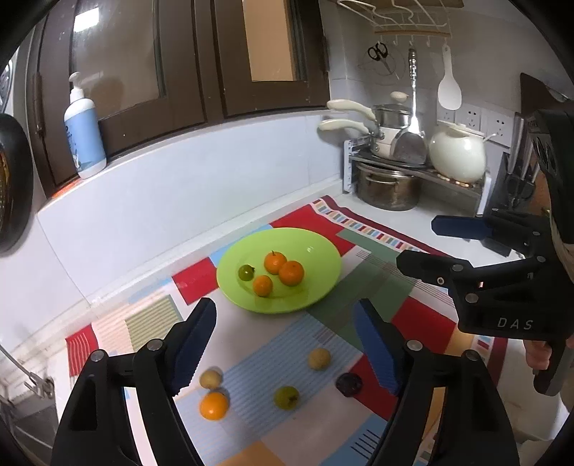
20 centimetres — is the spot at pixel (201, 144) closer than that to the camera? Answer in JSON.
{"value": false}

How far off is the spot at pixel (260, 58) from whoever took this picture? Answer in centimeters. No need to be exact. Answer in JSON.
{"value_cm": 38}

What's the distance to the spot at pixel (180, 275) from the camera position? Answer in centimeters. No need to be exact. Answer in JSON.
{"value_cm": 38}

